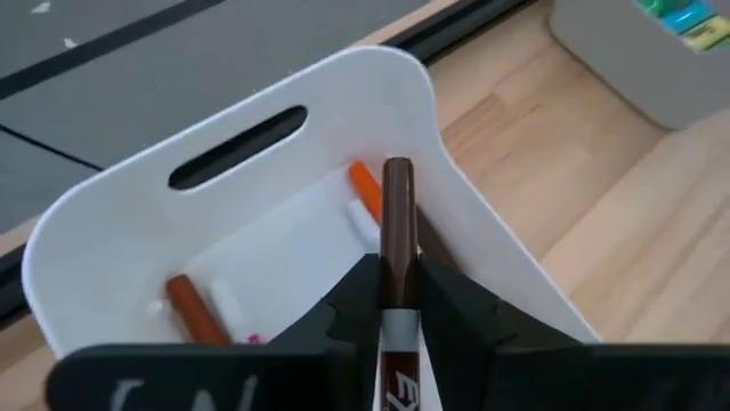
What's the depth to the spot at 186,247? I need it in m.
0.161
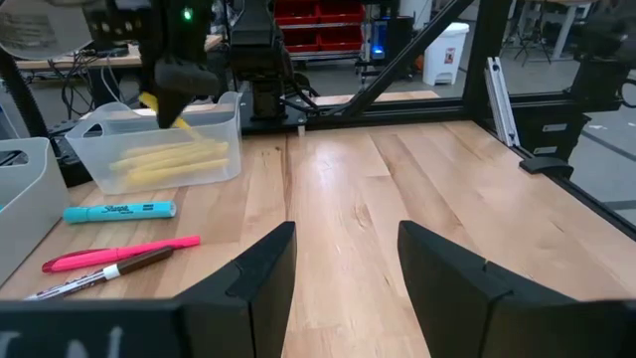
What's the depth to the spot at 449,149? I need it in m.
0.480
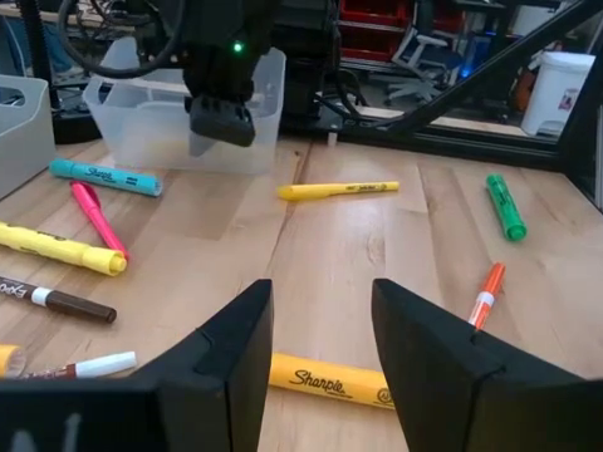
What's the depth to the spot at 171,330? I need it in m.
0.253
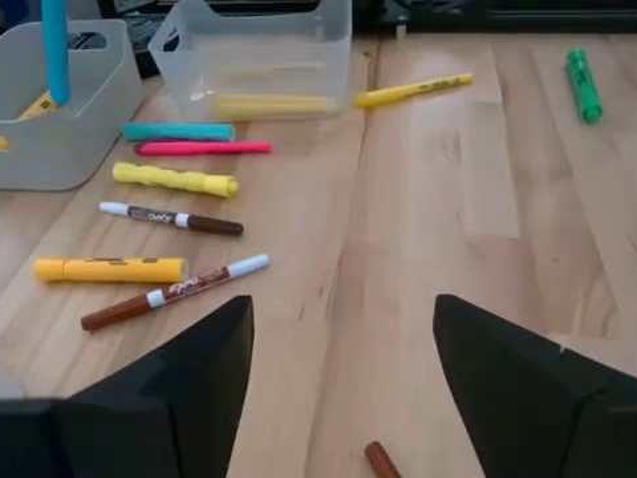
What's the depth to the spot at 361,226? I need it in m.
0.344
